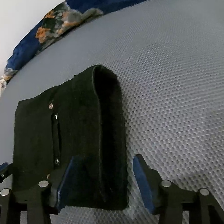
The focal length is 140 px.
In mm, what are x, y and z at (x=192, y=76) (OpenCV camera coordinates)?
(121, -54, 176)

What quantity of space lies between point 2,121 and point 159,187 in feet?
2.019

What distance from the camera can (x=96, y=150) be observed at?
14.2cm

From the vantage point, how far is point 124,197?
0.450 feet

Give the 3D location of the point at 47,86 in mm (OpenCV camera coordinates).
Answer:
(-178, -75, 346)

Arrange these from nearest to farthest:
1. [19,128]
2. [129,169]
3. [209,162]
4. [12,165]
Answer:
[209,162]
[129,169]
[12,165]
[19,128]

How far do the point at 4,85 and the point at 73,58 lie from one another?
62.4 cm

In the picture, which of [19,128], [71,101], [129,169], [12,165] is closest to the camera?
[129,169]

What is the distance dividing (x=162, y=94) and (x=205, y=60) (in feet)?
0.338

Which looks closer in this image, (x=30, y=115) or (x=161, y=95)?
(x=161, y=95)

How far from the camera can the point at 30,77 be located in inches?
17.75

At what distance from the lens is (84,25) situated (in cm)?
43.7

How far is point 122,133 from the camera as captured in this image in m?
0.173

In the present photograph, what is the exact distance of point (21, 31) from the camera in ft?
1.622

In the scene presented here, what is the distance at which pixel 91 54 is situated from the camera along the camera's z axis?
1.027 ft

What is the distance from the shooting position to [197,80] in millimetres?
170

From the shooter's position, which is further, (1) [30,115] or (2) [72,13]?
(2) [72,13]

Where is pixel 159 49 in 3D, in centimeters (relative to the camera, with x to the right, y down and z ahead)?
(8.9, -11.6, 22.6)

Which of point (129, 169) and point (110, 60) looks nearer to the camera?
point (129, 169)

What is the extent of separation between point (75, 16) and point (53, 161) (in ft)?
1.578

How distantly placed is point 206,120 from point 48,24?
0.593 metres

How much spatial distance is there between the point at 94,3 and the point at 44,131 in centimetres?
44.2

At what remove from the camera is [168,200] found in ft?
0.194
